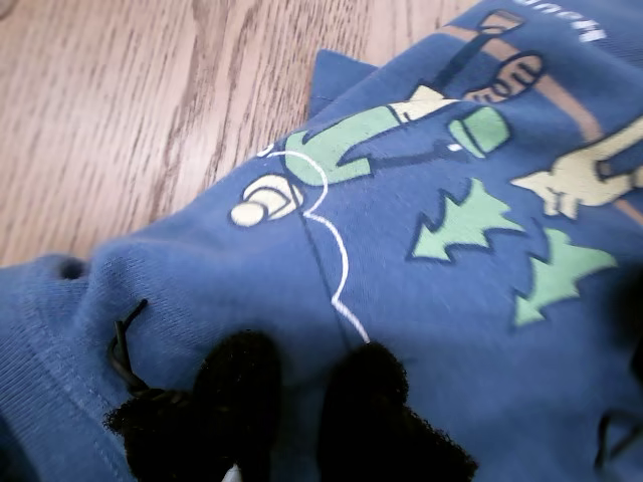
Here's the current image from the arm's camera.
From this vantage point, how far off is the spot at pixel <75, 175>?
That's 0.113 m.

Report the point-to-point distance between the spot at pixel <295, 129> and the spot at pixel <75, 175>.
Roughly 0.075 m in a straight line.

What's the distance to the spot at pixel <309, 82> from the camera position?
Around 0.131 m.

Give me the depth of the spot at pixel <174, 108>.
Depth: 0.121 m.

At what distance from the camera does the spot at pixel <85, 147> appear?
It's 0.114 m away.

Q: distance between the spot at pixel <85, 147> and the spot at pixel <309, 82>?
I'd say 0.081 m.

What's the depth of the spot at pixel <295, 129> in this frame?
I'd say 0.127 m.

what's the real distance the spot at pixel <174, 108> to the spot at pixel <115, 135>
About 0.021 m.

